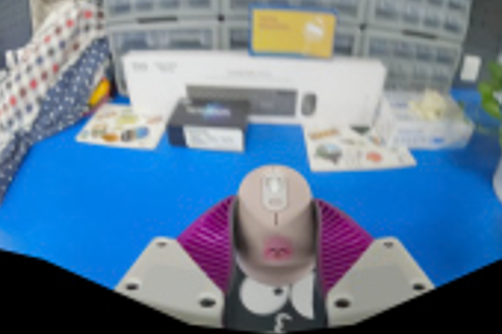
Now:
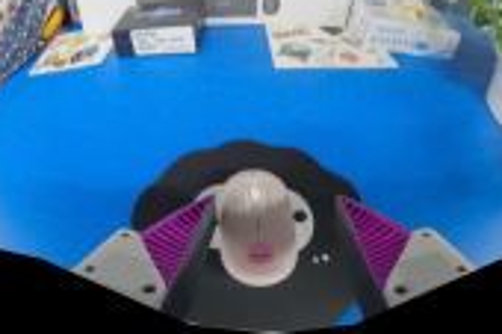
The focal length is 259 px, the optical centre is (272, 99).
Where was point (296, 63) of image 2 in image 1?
[329, 165]
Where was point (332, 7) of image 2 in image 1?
[361, 109]
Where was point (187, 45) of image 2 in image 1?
[236, 145]
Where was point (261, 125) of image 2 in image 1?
hidden
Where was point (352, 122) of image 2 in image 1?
[373, 219]
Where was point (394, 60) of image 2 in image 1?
[413, 157]
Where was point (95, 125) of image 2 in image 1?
[154, 209]
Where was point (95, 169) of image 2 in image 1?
hidden
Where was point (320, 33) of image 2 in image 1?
[350, 134]
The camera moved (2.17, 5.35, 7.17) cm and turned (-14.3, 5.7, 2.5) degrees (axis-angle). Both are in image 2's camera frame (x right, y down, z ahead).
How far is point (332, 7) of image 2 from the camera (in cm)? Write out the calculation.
In image 1: (361, 109)
Lens distortion: too large to triangulate
Estimated depth ≈ 45.5 cm
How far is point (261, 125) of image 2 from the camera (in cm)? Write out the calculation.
In image 1: hidden, so can't triangulate
Estimated depth ≈ 29.3 cm
